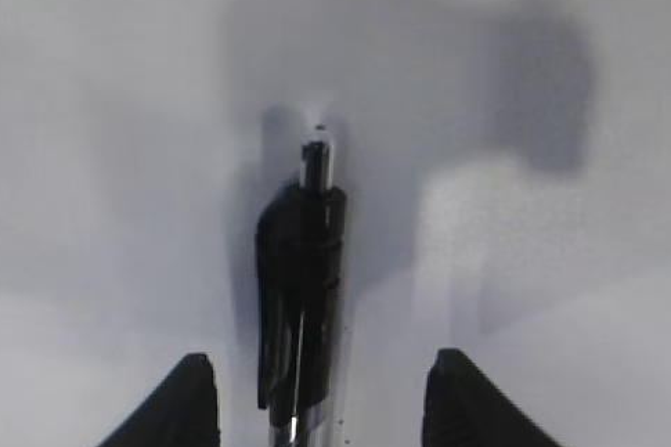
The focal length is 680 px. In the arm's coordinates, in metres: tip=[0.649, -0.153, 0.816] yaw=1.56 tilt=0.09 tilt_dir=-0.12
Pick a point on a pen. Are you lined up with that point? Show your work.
Pen: pixel (298, 341)
Spot straight below the gripper: (317, 346)
Gap right in the picture ≈ -0.003 m
Gap up in the picture ≈ 0.002 m
Picture right, in the arm's axes = (cos(yaw), sin(yaw)) = (cos(1.56), sin(1.56)) = (0.011, 1.000)
Picture up, in the arm's axes = (-sin(yaw), cos(yaw)) = (-1.000, 0.011)
Move = gap right * picture right + gap up * picture up = -0.003 * (0.011, 1.000) + 0.002 * (-1.000, 0.011) = (-0.002, -0.003) m
Goal = tip + move = (0.649, -0.153) + (-0.002, -0.003) = (0.647, -0.156) m
Length of the move = sqrt((-0.002)^2 + (-0.003)^2) = 0.004 m
Lined up (within 0.02 m)? 0.004 < 0.02, so yes
